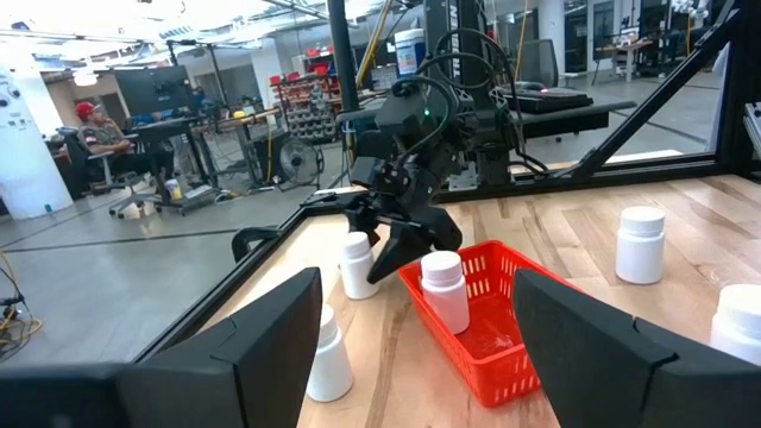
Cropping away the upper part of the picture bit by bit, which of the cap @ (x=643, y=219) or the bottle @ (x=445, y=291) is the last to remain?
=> the bottle
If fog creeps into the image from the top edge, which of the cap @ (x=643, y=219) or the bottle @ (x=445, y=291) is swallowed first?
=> the cap
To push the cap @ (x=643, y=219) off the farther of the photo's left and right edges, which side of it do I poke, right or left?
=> right
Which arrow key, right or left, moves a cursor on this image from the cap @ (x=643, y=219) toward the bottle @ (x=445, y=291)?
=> left
